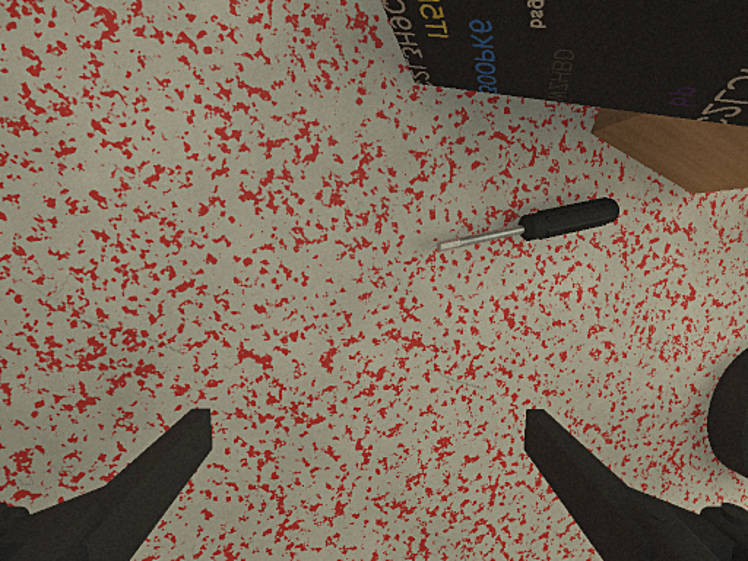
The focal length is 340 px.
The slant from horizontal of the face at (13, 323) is 0°.
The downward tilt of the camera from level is 76°.
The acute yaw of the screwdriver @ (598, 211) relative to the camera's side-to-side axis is 11°.
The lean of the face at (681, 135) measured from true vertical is 0°.
